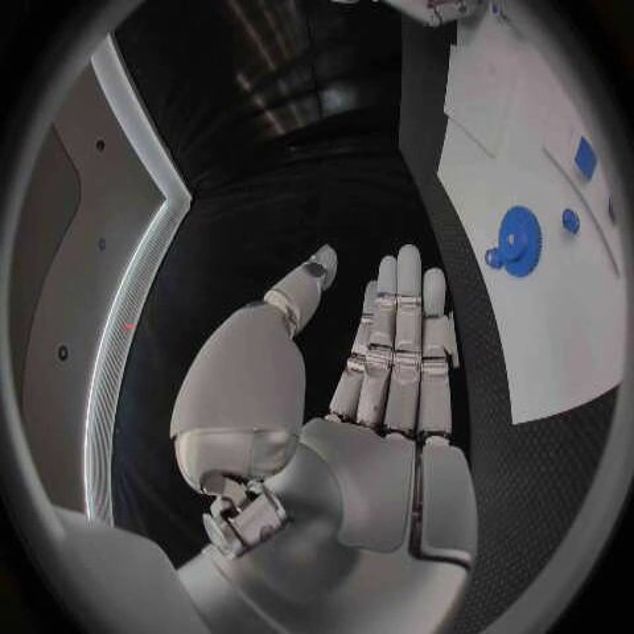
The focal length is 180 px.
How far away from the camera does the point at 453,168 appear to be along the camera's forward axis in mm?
233

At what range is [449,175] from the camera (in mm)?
253

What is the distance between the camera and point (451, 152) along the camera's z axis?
227mm

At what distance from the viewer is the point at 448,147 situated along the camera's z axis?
231 mm
